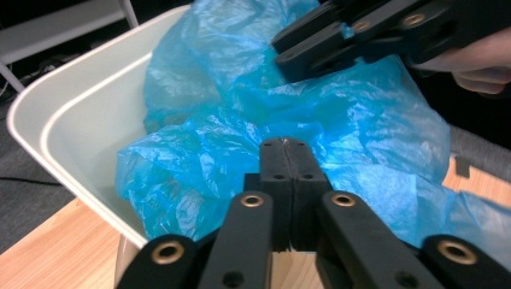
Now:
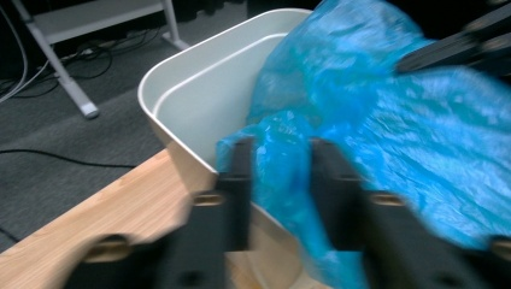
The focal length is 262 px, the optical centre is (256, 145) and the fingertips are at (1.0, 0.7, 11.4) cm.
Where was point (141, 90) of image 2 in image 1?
[12, 117]
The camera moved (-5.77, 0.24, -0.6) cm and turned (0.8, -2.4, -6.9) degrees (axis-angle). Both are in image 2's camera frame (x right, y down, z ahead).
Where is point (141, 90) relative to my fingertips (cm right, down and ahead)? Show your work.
Match in image 1: (12, 117)
Lens distortion: small
Corrected for the turn = (12, 117) rotated by (-0.8, 2.4, 6.9) degrees = (37, 94)
Parallax in x = 37 − 141 = -104 px
Pixels from centre = 37 − 256 = -219 px
Depth = (focal length × move right − pixels from centre × move ahead) / parallax = (262 × (-5.77) − (-219) × (-0.6)) / (-104) = (-1511.74 − 131.4) / (-104) = -1643.14 / (-104) = 15.8 cm
Right of the camera = (x − centre x) × depth / focal length = (141 − 256) × 15.8 / 262 = -6.9 cm
Down from the camera = (y − centre y) × depth / focal length = (90 − 145) × 15.8 / 262 = -3.3 cm
From the fingertips = (right, down, depth) − fingertips = (-6.9, -3.3, 15.8) − (1.0, 0.7, 11.4) = (-7.9, -4.0, 4.4) cm
Would the fingertips close on that exact spot? no
